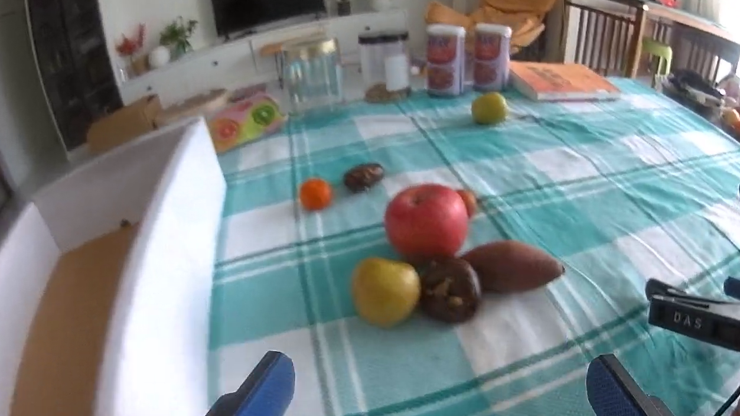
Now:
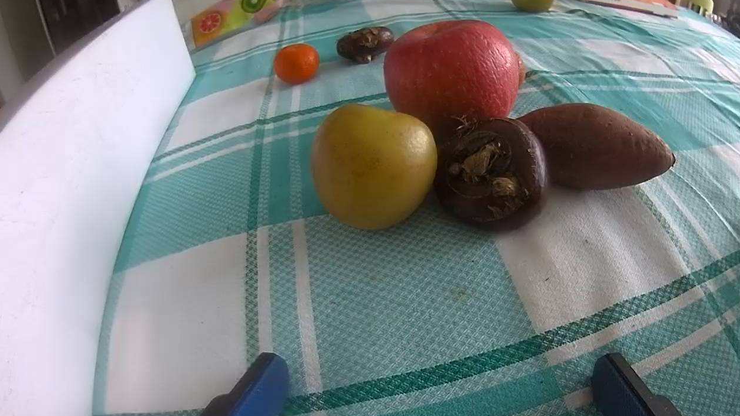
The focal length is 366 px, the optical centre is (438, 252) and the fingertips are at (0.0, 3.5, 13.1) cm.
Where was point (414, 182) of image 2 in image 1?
[409, 301]
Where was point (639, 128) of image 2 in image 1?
[540, 254]
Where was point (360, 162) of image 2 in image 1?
[382, 296]
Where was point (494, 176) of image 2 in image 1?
[451, 296]
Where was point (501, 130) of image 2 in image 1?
[454, 269]
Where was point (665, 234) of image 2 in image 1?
[558, 315]
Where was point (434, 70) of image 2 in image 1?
[416, 231]
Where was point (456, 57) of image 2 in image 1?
[428, 223]
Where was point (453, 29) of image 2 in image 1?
[426, 202]
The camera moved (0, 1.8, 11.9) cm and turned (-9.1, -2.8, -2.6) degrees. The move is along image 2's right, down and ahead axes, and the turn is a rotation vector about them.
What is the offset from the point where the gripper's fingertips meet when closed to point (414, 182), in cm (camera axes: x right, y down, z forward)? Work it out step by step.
Match in image 1: (409, 301)
Lens distortion: small
With the camera's turn undone = (409, 301) rotated by (9.1, 2.8, 2.6) degrees = (426, 242)
Disparity in y = 242 - 182 = 60 px
Pixels from centre = 242 - 252 = -10 px
Depth = (focal length × move down - pixels from centre × move ahead) / disparity = (366 × 1.8 - (-10) × 11.9) / 60 = (658.8 - (-119)) / 60 = 777.8 / 60 = 13.0 cm
Right of the camera = (x - centre x) × depth / focal length = (414 - 438) × 13.0 / 366 = -0.9 cm
Down from the camera = (y - centre y) × depth / focal length = (182 - 252) × 13.0 / 366 = -2.5 cm
From the fingertips = (right, down, depth) - fingertips = (-0.9, -2.5, 13.0) - (0.0, 3.5, 13.1) = (-0.9, -6.0, -0.1) cm
Would the fingertips close on that exact spot? no
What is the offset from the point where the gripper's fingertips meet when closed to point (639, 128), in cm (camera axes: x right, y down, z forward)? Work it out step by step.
Match in image 1: (540, 254)
Lens distortion: too large to triangulate
Depth by eye ≈ 13.5 cm
Right of the camera ≈ 8.8 cm
Down from the camera ≈ -5.4 cm
From the fingertips = (right, down, depth) - fingertips = (8.8, -5.4, 13.5) - (0.0, 3.5, 13.1) = (8.8, -8.9, 0.4) cm
Would the fingertips close on that exact spot? no
